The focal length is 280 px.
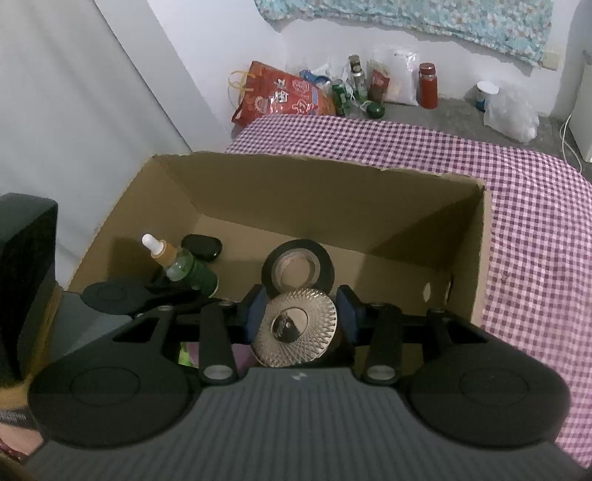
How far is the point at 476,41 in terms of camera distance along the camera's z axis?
2.453ft

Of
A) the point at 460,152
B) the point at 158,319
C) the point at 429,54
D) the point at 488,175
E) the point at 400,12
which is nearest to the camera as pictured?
the point at 158,319

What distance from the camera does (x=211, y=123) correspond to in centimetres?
101.8

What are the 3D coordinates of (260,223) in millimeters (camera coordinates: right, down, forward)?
(-42, -4, 296)

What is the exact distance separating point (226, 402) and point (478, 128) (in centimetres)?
124.0

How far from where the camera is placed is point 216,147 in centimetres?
114.6

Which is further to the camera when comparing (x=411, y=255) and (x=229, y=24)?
(x=229, y=24)

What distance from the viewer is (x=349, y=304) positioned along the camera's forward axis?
0.105 meters

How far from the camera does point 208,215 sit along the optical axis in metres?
0.339

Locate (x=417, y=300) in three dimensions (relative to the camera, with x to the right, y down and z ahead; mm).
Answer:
(101, 63, 216)

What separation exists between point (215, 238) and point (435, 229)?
0.236 meters

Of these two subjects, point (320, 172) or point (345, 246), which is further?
point (345, 246)

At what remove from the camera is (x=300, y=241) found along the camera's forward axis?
25.5 centimetres

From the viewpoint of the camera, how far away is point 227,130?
1.052m

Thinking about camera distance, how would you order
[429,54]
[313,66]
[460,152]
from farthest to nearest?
[313,66] → [429,54] → [460,152]

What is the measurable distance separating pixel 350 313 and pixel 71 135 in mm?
1184

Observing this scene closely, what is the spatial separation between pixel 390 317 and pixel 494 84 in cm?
131.8

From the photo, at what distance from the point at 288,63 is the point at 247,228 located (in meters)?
1.266

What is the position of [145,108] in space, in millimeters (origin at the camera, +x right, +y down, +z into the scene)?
(-683, -524, 1004)

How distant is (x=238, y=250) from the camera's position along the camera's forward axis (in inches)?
11.99

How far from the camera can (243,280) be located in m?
0.281

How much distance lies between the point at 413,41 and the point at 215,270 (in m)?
1.194
